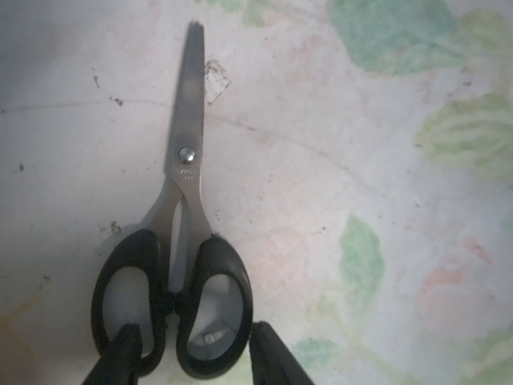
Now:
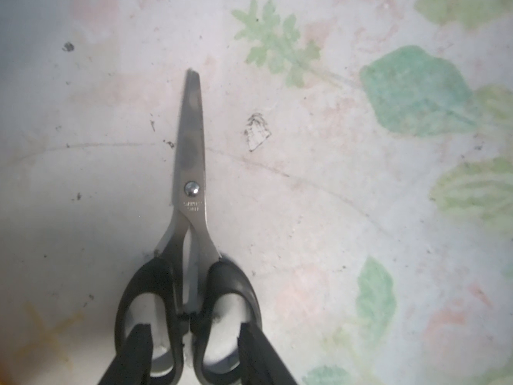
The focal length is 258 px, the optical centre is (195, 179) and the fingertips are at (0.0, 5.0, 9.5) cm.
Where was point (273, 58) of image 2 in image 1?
out of view
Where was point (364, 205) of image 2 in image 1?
[342, 157]
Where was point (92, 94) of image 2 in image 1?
[25, 50]
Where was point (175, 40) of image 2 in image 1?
out of view
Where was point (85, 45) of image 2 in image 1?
out of view
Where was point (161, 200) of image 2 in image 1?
[113, 166]
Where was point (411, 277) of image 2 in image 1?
[399, 235]
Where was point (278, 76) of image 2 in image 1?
[234, 15]
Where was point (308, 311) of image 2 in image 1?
[287, 280]
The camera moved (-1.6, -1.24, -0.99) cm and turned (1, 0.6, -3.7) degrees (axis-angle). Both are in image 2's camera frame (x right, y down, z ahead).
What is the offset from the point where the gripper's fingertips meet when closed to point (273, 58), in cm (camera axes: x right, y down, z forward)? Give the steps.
Match in image 1: out of view, so can't triangulate
Depth by eye ≈ 9.6 cm
Right of the camera ≈ 2.9 cm
Down from the camera ≈ -4.2 cm
From the fingertips = (right, down, depth) − fingertips = (2.9, -4.2, 9.6) − (0.0, 5.0, 9.5) = (2.9, -9.2, 0.1) cm
Is that point where the fingertips would close? no
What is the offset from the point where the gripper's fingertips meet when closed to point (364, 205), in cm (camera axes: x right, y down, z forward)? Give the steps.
Match in image 1: (342, 157)
Lens distortion: small, but non-square pixels can throw off triangulation
Depth by eye ≈ 10.6 cm
Right of the camera = (x − centre x) × depth ÷ focal length = (364 − 195) × 10.6 ÷ 258 = 6.9 cm
Down from the camera = (y − centre y) × depth ÷ focal length = (205 − 179) × 10.6 ÷ 258 = 1.1 cm
From the fingertips = (right, down, depth) − fingertips = (6.9, 1.1, 10.6) − (0.0, 5.0, 9.5) = (6.9, -3.9, 1.1) cm
Is that point where the fingertips would close? no
